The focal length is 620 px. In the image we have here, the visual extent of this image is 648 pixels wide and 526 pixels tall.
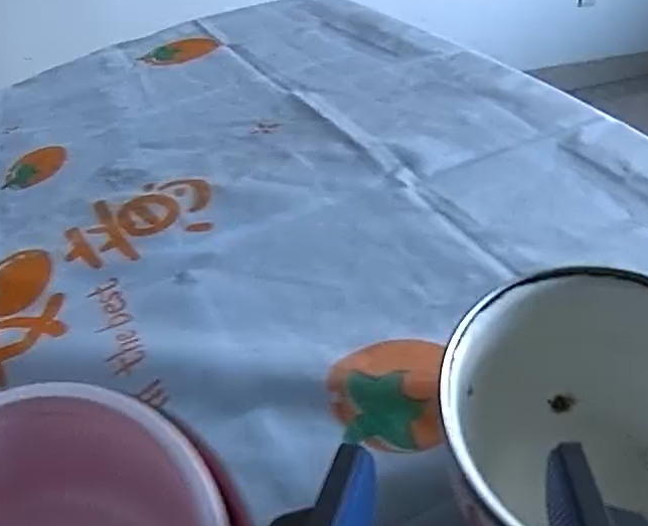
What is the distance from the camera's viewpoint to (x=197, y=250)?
30.9 centimetres

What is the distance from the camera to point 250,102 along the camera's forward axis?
45.5 centimetres

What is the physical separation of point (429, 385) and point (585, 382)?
58 millimetres

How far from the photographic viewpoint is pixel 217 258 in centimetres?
30.2

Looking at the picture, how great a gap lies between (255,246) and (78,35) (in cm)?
156.5

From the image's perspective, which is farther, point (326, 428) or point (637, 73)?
point (637, 73)

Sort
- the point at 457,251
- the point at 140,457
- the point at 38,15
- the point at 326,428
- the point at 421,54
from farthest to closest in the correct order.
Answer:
the point at 38,15, the point at 421,54, the point at 457,251, the point at 326,428, the point at 140,457

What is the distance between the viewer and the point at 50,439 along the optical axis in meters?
0.153

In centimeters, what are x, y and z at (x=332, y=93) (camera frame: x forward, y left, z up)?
(45.1, -0.3, 12.7)

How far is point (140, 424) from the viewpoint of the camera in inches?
5.59

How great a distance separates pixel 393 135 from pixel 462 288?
5.96 inches

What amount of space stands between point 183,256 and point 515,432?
18.8 centimetres

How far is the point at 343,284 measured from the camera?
0.276 m

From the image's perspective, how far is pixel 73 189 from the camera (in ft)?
1.261

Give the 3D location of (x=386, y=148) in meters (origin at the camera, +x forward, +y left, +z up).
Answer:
(0.372, -0.037, 0.070)

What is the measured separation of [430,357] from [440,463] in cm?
4.9

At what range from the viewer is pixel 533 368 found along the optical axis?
190mm

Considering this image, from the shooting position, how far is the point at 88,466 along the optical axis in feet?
0.496

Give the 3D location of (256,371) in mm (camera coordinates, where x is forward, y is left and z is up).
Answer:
(240, 28, -42)

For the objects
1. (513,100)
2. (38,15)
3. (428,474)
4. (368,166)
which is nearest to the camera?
(428,474)

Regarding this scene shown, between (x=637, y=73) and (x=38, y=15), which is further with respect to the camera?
(x=637, y=73)

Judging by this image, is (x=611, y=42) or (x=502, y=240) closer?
(x=502, y=240)

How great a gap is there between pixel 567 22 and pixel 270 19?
6.368 ft
